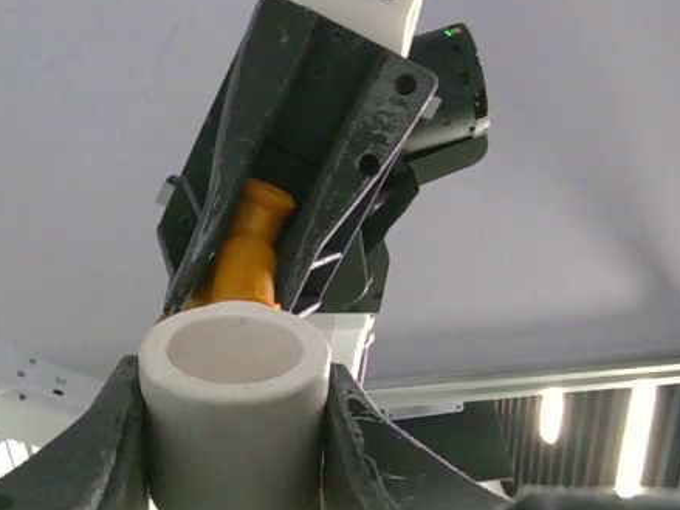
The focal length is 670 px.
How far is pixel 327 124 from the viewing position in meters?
0.255

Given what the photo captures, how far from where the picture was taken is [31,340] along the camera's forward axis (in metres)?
0.785

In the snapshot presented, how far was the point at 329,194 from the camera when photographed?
23.0cm

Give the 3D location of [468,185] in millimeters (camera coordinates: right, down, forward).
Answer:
(137, -76, 761)

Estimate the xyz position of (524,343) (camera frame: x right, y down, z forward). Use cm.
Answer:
(22.5, 11.1, 85.7)

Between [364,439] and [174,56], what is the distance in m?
0.646

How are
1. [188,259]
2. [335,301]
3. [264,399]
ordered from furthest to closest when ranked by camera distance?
[335,301], [188,259], [264,399]

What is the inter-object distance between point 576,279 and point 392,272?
22.0 centimetres

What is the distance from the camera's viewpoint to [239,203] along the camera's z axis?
0.225 m

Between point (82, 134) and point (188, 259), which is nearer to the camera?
point (188, 259)

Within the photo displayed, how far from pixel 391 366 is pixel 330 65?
638 millimetres

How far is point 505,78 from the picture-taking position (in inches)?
28.19

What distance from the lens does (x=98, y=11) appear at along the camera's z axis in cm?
64.6

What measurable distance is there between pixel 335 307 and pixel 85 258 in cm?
47.7

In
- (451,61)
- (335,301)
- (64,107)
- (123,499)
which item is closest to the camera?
(123,499)

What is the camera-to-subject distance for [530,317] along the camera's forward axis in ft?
2.764

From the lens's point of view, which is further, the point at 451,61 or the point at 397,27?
the point at 451,61

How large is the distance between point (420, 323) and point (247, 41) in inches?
24.67

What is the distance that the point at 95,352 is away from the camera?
0.802 metres

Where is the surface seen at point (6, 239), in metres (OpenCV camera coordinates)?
(-0.385, -0.019, 0.728)

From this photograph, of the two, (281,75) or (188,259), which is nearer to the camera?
(188,259)

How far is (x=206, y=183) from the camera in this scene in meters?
0.250

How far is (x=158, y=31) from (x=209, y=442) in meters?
0.635
